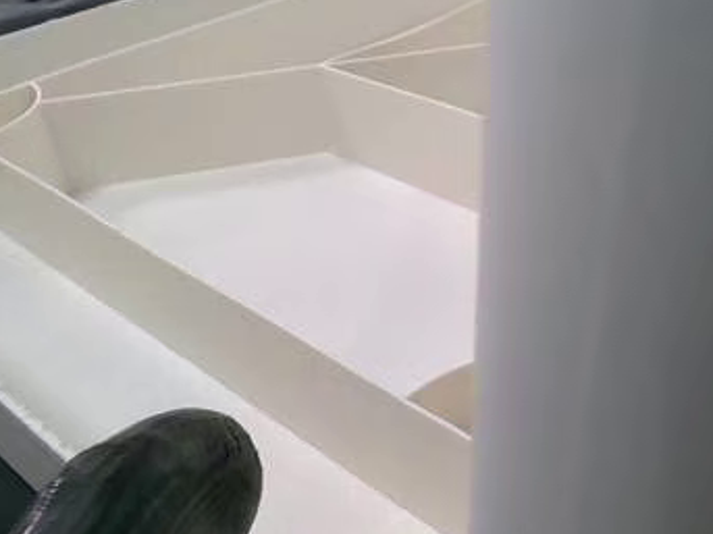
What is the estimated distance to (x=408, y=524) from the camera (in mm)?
143

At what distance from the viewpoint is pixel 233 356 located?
0.580 feet

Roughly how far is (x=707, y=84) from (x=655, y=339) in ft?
0.049

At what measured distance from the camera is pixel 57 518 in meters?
0.068

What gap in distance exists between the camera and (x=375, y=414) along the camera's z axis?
147mm

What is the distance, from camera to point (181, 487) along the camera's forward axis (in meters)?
0.076

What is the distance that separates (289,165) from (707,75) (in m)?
0.237

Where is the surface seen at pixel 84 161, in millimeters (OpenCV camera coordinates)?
(-84, -32, 272)

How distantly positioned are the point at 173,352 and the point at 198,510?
0.395 feet

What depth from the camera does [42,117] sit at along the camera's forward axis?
266 millimetres

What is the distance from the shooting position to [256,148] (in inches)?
11.02

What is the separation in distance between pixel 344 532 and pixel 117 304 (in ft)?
0.319

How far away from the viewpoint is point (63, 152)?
0.883ft

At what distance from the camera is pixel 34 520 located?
0.235 feet

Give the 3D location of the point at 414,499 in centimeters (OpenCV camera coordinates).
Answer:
(1.0, 4.1, 14.4)

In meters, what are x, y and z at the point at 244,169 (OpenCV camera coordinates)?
(-0.036, -0.031, 0.279)
